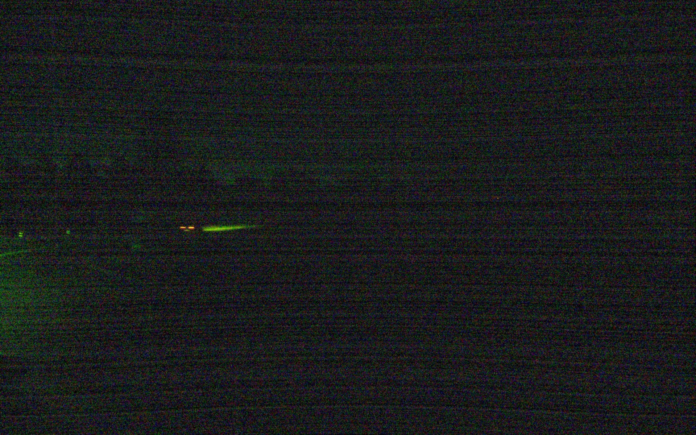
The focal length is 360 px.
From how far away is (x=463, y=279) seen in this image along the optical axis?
10.2m

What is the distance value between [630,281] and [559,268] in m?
2.01

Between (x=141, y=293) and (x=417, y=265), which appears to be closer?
(x=141, y=293)

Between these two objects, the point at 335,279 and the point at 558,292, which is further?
the point at 335,279

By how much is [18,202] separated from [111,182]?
11.8 meters

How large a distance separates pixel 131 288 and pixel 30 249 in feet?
71.8

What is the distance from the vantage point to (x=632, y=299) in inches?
282

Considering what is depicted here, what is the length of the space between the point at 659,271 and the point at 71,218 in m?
51.0

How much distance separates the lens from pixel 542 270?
11.5 metres

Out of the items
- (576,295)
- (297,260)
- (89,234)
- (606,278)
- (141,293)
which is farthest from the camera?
(89,234)

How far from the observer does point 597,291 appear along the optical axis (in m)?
8.23

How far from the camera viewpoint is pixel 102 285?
9538mm

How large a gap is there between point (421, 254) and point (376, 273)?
19.0ft

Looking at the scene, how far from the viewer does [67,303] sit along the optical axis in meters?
7.19

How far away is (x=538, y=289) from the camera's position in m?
8.18

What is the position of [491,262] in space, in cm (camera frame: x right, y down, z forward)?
(511, 132, 1272)

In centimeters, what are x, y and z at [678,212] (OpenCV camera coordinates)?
(4093, -135, 4421)

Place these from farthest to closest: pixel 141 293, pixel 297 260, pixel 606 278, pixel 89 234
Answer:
pixel 89 234
pixel 297 260
pixel 606 278
pixel 141 293

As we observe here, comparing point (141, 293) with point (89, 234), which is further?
point (89, 234)

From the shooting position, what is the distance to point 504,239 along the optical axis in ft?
91.9

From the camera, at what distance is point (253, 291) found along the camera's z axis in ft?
26.5

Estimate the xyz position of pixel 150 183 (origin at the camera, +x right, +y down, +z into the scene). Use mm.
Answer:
(-37323, -7347, 67212)

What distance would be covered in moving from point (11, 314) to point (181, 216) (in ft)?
203
